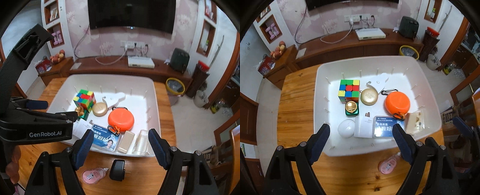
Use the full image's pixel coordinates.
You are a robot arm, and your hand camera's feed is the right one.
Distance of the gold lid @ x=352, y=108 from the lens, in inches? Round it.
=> ~9in.
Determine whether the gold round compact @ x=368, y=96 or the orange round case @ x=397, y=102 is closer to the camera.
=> The orange round case.
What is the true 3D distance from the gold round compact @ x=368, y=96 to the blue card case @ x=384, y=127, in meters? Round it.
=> ~0.10m.
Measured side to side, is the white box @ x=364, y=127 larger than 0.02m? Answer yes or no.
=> Yes.
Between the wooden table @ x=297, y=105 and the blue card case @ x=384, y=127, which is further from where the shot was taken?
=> The wooden table.
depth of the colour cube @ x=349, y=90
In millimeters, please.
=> ~239mm.
